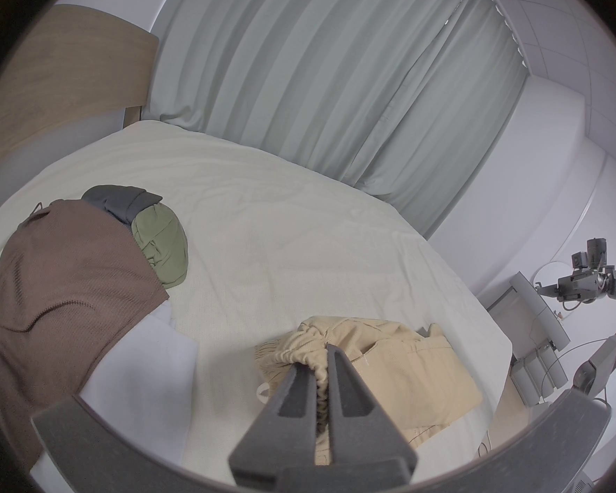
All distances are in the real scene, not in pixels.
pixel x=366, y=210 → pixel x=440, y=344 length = 801 millimetres
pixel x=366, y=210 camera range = 949 millimetres
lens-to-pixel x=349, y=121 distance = 1040 millimetres
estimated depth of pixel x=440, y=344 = 244 millimetres
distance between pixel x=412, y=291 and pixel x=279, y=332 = 415 millimetres
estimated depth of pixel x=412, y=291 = 470 millimetres
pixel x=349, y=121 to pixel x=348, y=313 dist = 1211 millimetres
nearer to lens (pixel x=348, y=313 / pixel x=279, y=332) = pixel x=279, y=332
